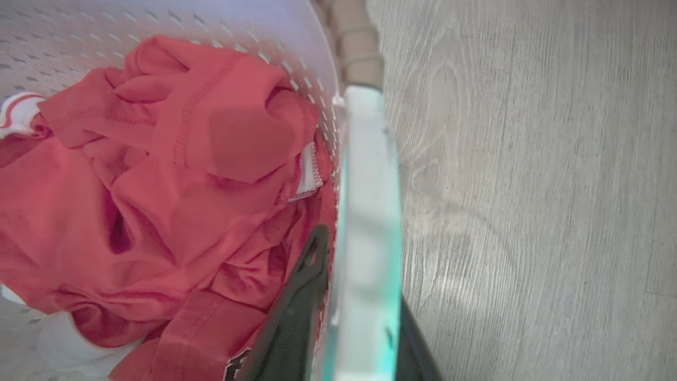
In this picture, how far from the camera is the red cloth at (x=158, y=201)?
around 14.0 cm
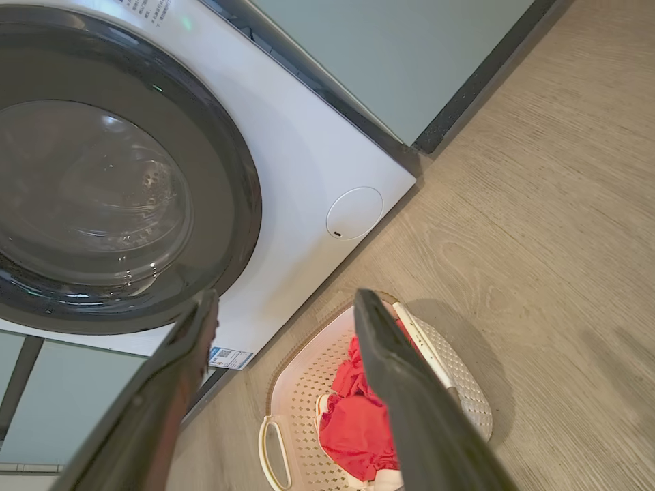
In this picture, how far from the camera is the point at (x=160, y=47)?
around 36.6 cm
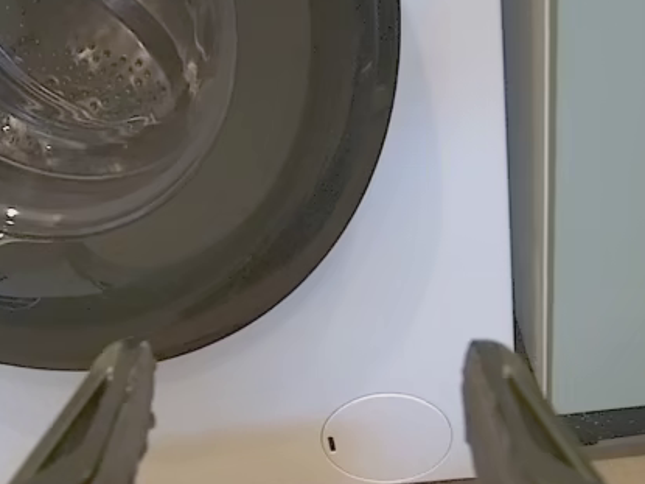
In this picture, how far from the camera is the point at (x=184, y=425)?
around 66.4 cm
